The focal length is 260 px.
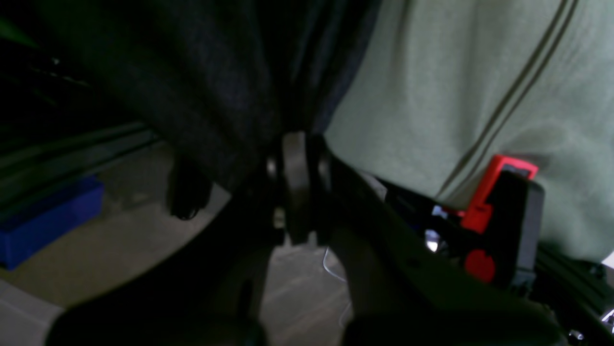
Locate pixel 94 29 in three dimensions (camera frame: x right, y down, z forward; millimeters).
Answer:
(-105, -71, 128)

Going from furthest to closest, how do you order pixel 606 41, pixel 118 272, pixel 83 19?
pixel 118 272, pixel 606 41, pixel 83 19

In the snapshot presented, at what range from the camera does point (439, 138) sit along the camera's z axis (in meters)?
0.168

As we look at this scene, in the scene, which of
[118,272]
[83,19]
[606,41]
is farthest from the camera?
[118,272]

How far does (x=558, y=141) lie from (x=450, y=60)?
95 mm

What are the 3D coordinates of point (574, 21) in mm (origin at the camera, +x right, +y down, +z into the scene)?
(157, -89, 150)

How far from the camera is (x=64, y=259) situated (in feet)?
3.122

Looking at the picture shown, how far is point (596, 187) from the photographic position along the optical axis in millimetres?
184

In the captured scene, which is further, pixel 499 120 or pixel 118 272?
pixel 118 272

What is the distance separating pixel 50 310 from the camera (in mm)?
1002

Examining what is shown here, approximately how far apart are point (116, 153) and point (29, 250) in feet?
0.468

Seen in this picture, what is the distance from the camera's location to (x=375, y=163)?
0.170 m

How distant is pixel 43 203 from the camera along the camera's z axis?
24.5 centimetres

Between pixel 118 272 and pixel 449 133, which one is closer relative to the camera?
pixel 449 133

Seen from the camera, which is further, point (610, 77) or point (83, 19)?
point (610, 77)

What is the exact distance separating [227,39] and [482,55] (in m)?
0.145

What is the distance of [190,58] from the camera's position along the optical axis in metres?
0.129

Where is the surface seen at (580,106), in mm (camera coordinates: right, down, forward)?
(176, -43, 166)

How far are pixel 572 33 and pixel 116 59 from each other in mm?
256

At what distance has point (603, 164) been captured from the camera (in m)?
0.179

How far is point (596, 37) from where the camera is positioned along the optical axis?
15.4cm

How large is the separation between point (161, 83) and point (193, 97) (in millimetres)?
17
